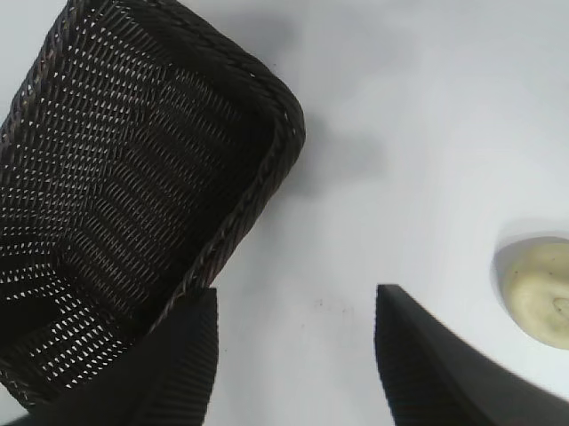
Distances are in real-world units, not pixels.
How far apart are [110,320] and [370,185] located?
240 millimetres

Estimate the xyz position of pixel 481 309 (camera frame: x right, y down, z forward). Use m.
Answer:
(0.129, 0.071, 0.305)

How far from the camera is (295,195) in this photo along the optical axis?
0.346 meters

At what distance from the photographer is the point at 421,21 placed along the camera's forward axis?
1.051ft

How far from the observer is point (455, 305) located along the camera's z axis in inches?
12.20

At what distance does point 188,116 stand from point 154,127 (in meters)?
0.032

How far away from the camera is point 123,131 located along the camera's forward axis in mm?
379

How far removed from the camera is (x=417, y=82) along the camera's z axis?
0.320 m

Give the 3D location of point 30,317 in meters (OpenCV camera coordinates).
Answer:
(-0.198, 0.088, 0.355)

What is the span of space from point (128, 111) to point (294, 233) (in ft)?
0.554

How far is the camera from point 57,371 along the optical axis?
33.3cm

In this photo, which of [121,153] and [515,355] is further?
[121,153]

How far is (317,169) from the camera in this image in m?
0.341

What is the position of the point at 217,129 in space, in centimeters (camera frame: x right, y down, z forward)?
(-5.6, -5.9, 36.1)

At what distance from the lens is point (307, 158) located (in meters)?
0.344

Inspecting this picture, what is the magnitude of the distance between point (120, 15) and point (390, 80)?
7.57 inches

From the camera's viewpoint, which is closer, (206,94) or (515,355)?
(515,355)

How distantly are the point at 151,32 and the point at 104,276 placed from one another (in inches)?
8.06

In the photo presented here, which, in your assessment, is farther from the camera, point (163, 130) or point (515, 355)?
point (163, 130)

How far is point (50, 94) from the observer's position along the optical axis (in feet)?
1.066

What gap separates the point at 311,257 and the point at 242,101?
129 millimetres
